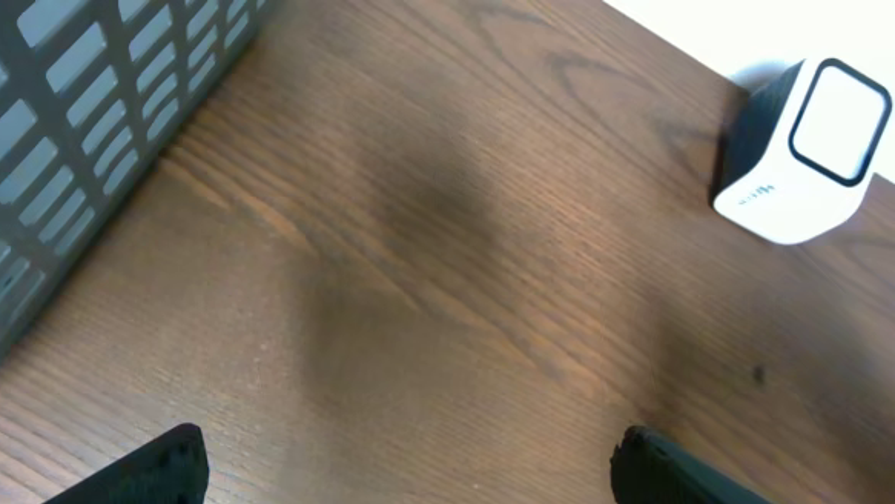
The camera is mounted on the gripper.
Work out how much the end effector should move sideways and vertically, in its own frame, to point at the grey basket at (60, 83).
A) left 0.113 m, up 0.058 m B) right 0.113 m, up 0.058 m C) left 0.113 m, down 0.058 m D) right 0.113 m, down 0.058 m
A)
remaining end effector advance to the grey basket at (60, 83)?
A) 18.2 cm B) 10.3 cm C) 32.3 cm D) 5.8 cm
B)
